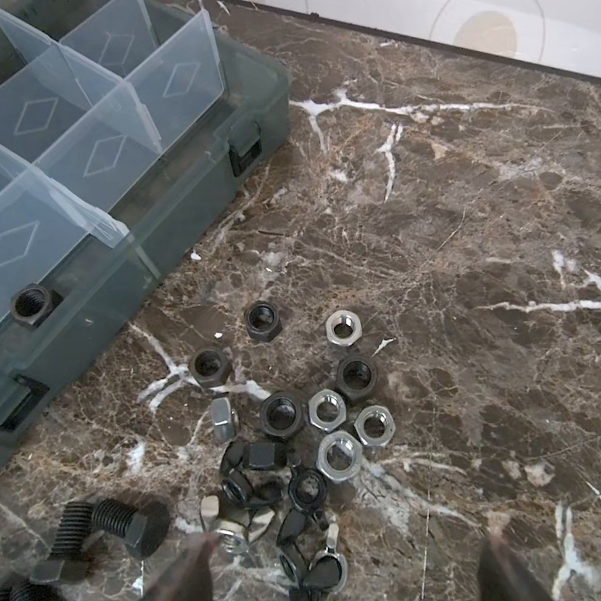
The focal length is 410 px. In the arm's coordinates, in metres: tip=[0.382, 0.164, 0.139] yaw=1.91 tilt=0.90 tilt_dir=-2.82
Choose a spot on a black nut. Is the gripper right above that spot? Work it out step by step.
Black nut: at (262, 318)
Spot straight below the gripper: (339, 550)
Offset right in the picture ≈ -0.049 m
Offset up in the picture ≈ 0.122 m
Picture right, in the arm's axes = (cos(yaw), sin(yaw)) = (cos(1.91), sin(1.91)) = (-0.333, 0.943)
Picture up, in the arm's axes = (-sin(yaw), cos(yaw)) = (-0.943, -0.333)
Move = offset right × picture right + offset up × picture up = -0.049 × (-0.333, 0.943) + 0.122 × (-0.943, -0.333) = (-0.099, -0.087) m
New position = tip + move = (0.382, 0.164) + (-0.099, -0.087) = (0.283, 0.077) m
Length of the move = √((-0.099)² + (-0.087)²) = 0.132 m
Lined up (within 0.02 m)? 0.132 ≥ 0.02, so no
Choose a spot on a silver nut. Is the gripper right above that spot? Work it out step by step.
Silver nut: at (327, 403)
Spot straight below the gripper: (339, 550)
Offset right in the picture ≈ -0.008 m
Offset up in the picture ≈ 0.072 m
Picture right, in the arm's axes = (cos(yaw), sin(yaw)) = (cos(1.91), sin(1.91)) = (-0.333, 0.943)
Picture up, in the arm's axes = (-sin(yaw), cos(yaw)) = (-0.943, -0.333)
Move = offset right × picture right + offset up × picture up = -0.008 × (-0.333, 0.943) + 0.072 × (-0.943, -0.333) = (-0.065, -0.032) m
New position = tip + move = (0.382, 0.164) + (-0.065, -0.032) = (0.317, 0.132) m
Length of the move = √((-0.065)² + (-0.032)²) = 0.072 m
Lined up (within 0.02 m)? 0.072 ≥ 0.02, so no
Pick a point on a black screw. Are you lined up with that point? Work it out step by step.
Black screw: at (64, 565)
Spot straight below the gripper: (339, 550)
Offset right in the picture ≈ -0.126 m
Offset up in the picture ≈ -0.006 m
Picture right, in the arm's axes = (cos(yaw), sin(yaw)) = (cos(1.91), sin(1.91)) = (-0.333, 0.943)
Picture up, in the arm's axes = (-sin(yaw), cos(yaw)) = (-0.943, -0.333)
Move = offset right × picture right + offset up × picture up = -0.126 × (-0.333, 0.943) + (-0.006) × (-0.943, -0.333) = (0.048, -0.117) m
New position = tip + move = (0.382, 0.164) + (0.048, -0.117) = (0.430, 0.047) m
Length of the move = √(0.048² + (-0.117)²) = 0.126 m
Lined up (within 0.02 m)? 0.126 ≥ 0.02, so no
